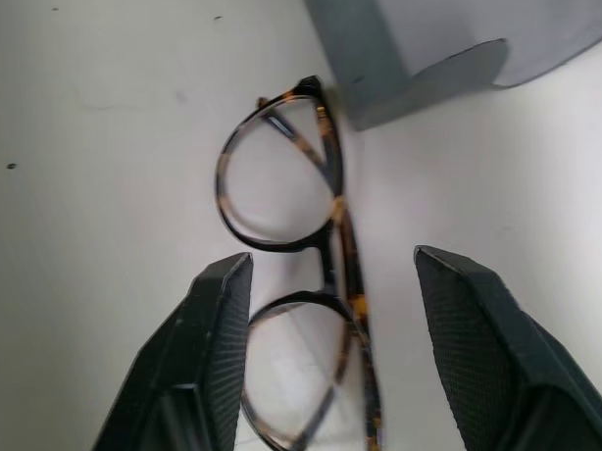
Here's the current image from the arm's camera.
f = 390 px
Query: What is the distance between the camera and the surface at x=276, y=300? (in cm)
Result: Approx. 13.7 cm
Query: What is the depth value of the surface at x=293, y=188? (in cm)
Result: Approx. 14.4 cm
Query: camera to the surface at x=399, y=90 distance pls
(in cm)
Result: Approx. 13.3 cm
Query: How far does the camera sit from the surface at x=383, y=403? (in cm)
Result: Approx. 13.3 cm
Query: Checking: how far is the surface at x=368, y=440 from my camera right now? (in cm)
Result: Approx. 13.1 cm
